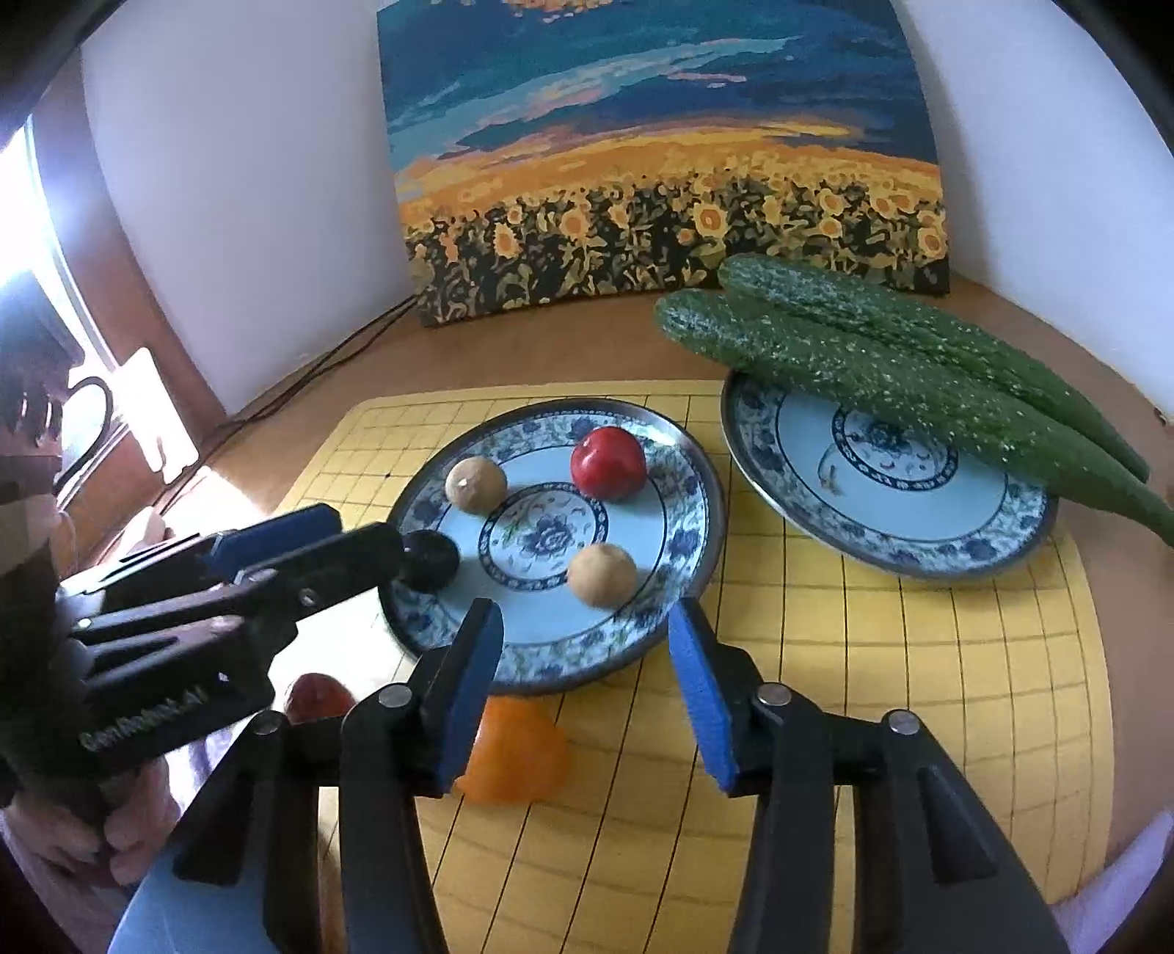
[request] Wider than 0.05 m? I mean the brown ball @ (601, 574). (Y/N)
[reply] N
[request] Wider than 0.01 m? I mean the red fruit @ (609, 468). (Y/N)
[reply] Y
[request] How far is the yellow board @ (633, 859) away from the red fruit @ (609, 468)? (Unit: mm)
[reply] ~138 mm
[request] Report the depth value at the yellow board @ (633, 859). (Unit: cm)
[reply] ~10.0 cm
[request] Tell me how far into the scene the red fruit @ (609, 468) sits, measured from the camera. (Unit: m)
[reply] ~0.172 m
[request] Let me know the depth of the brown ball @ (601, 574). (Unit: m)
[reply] ~0.143 m
